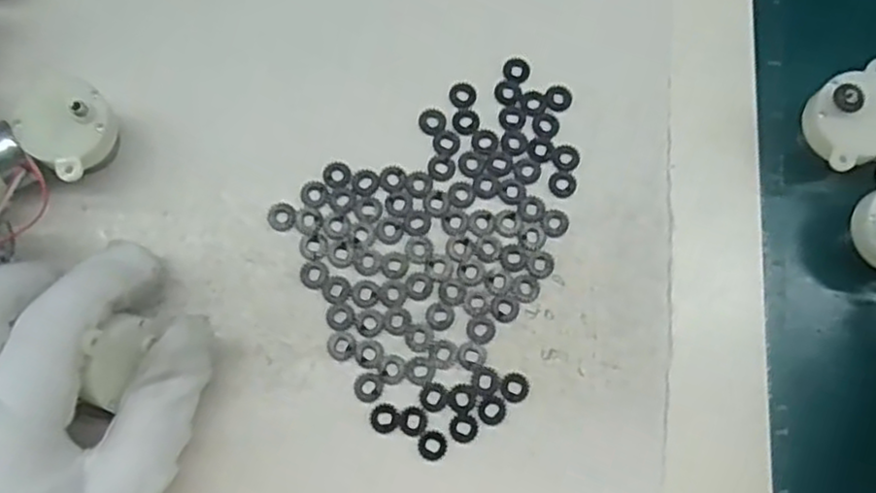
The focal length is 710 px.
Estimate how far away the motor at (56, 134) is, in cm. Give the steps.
Edges: (25, 94), (110, 158)
Real size ≈ 3.9 cm
Size in pixels = √((110 − 25)² + (158 − 94)²) = 106 px
Depth = focal length × real size / size in pixels = 710 × 3.9 / 106 = 26.1 cm
